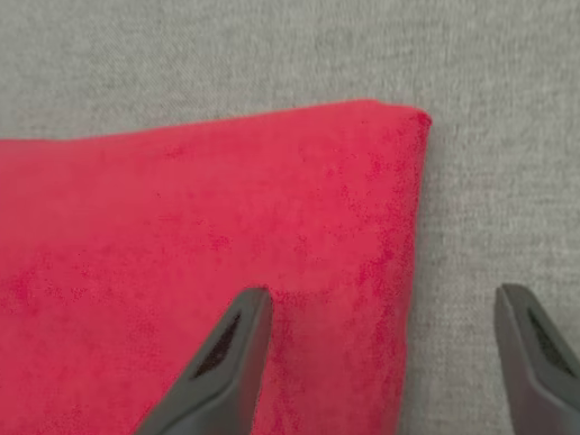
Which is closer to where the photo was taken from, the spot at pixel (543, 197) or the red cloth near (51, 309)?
The spot at pixel (543, 197) is nearer.
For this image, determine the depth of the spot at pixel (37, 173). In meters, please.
About 0.165 meters.
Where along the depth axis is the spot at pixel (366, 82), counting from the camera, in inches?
About 5.8 inches.
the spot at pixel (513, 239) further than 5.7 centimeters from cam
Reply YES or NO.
YES
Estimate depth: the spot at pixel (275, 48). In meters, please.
Close to 0.165 meters.
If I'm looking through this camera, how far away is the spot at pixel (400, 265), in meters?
The camera is 0.119 meters from the spot at pixel (400, 265).
